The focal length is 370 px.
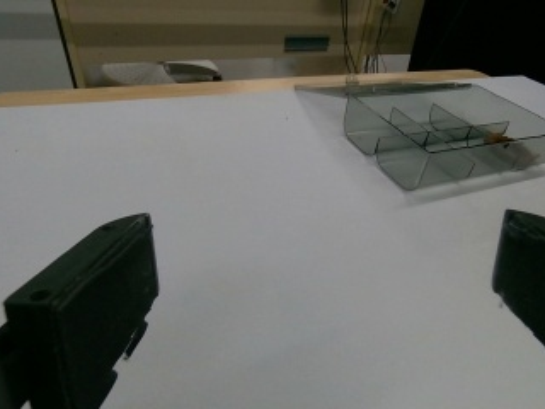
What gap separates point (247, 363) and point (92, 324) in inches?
5.23

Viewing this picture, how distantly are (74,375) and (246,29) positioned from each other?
1.560 metres

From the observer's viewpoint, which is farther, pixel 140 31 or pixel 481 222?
pixel 140 31

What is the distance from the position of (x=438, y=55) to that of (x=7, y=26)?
58.06 inches

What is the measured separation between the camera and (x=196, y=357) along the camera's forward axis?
0.609 feet

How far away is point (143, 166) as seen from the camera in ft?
1.032

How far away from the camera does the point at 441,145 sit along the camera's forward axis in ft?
1.231

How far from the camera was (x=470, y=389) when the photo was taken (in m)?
0.180

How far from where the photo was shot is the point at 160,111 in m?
0.399

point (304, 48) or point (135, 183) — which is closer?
point (135, 183)

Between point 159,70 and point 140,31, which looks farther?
point 159,70

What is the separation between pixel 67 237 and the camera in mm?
243

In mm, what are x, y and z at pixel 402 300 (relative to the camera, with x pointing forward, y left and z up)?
(222, -79, -59)

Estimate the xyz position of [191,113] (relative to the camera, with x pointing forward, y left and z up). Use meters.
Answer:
(0.401, 0.087, 0.098)

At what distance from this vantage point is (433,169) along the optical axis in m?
0.302

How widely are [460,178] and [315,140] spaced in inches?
5.58

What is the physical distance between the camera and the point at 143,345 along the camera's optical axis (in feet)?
0.618
